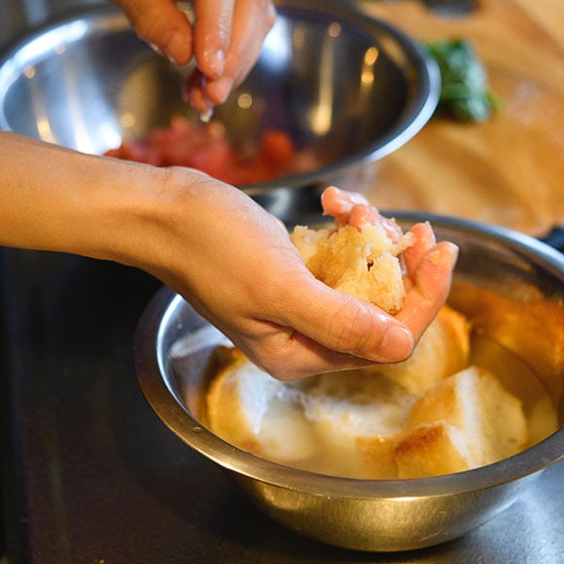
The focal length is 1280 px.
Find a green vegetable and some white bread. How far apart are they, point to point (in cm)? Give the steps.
Green vegetable: pixel (461, 81), depth ≈ 82.0 cm
White bread: pixel (467, 425), depth ≈ 55.5 cm
Gap across the image ≈ 19.2 cm
Depth gap = 82.0 − 55.5 = 26.5 cm
Total distance = √(gap across the image² + depth gap²) = √(19.2² + 26.5²) = 32.7 cm
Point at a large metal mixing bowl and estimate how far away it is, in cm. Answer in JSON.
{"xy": [283, 90], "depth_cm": 83.2}
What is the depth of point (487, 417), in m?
0.569
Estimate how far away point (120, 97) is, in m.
0.828
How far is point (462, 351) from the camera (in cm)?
60.9
